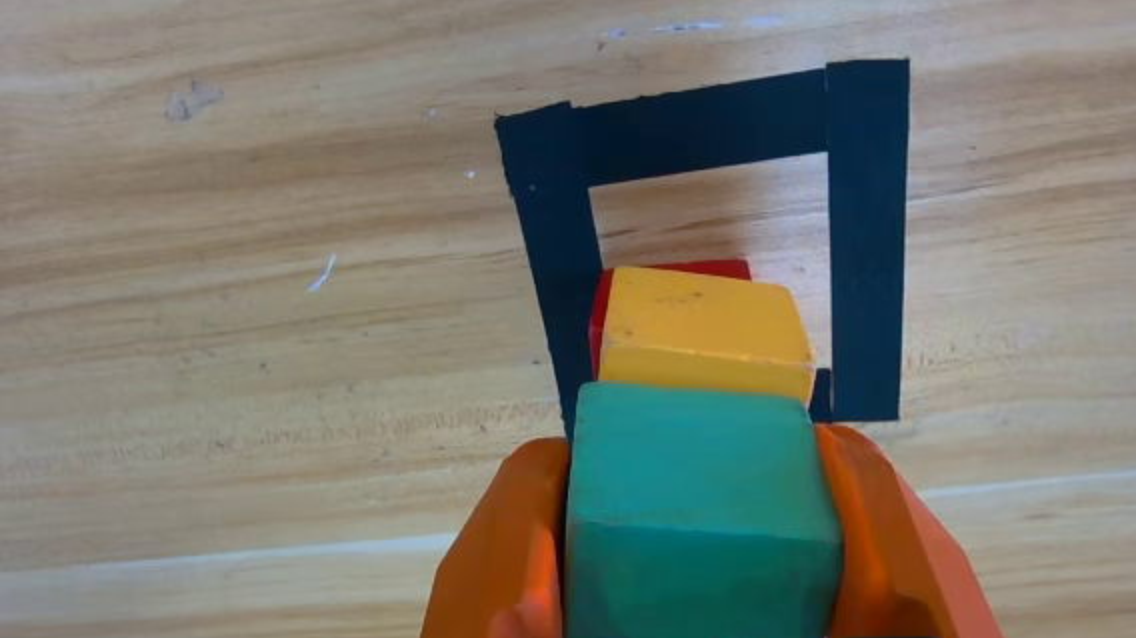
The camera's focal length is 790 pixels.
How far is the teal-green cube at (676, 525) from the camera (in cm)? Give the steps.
Actual span ≈ 4.0 cm
Edges: (567, 525), (839, 525)
Span in pixels = 839 - 567 = 272 px
Distance from the camera = focal length * actual span / span in pixels = 790 * 4.0 / 272 = 11.6 cm
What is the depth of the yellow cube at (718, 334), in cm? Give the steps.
Actual span ≈ 3.8 cm
Edges: (604, 322), (810, 344)
Span in pixels = sqrt((810 - 604)^2 + (344 - 322)^2) = 207 px
Distance from the camera = focal length * actual span / span in pixels = 790 * 3.8 / 207 = 14.5 cm
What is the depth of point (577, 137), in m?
0.200
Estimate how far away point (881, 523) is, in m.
0.111
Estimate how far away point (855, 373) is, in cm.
23.2
